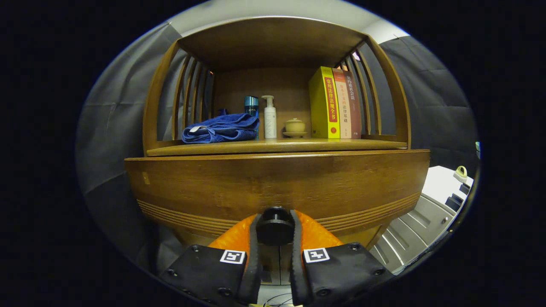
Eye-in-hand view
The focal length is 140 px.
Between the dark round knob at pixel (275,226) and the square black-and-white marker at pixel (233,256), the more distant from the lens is the dark round knob.
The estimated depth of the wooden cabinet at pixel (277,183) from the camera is 15 centimetres.
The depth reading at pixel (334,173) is 15 centimetres.
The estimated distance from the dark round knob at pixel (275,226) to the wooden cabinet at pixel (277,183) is 5 centimetres.
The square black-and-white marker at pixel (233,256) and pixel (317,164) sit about 12 centimetres from each other.
